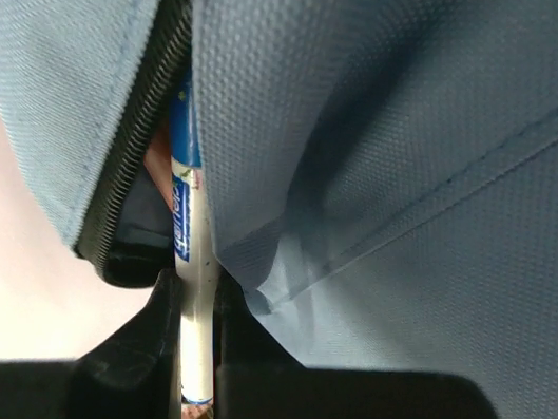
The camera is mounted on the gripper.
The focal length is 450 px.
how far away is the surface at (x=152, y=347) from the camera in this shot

The surface at (x=152, y=347) is at a depth of 8.0 cm.

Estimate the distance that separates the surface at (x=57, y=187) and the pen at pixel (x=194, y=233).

The distance from the surface at (x=57, y=187) to the pen at pixel (x=194, y=233) is 3.9 cm.

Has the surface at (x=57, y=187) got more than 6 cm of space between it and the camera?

yes

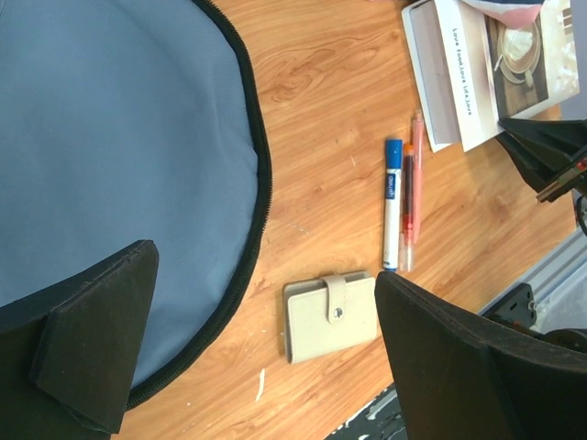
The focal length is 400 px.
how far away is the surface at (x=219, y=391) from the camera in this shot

The surface at (x=219, y=391) is at a depth of 36.9 cm.

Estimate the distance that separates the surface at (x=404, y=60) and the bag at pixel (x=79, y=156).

The distance from the surface at (x=404, y=60) to the bag at pixel (x=79, y=156) is 34.5 cm.

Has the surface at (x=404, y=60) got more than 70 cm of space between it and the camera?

no

